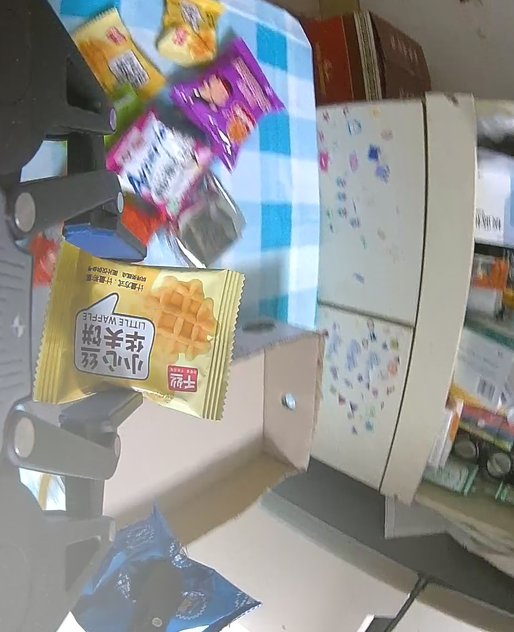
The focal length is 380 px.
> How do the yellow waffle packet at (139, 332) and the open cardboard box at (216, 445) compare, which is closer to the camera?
yellow waffle packet
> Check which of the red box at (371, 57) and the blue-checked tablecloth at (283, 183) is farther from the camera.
red box
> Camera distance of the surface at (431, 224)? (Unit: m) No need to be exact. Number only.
0.38
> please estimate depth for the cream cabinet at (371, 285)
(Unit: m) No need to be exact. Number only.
0.46
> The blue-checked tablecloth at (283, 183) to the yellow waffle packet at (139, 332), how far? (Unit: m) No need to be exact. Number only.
0.33
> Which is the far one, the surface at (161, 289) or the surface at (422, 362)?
surface at (422, 362)
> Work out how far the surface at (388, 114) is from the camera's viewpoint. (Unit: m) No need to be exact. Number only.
0.38
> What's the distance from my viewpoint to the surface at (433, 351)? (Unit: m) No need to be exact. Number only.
0.42
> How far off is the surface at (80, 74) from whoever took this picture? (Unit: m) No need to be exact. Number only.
0.07
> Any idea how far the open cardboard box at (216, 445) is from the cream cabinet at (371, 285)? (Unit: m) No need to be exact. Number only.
0.26
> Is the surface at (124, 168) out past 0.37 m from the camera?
No.
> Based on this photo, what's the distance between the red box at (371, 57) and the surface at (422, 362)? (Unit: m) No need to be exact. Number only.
0.49
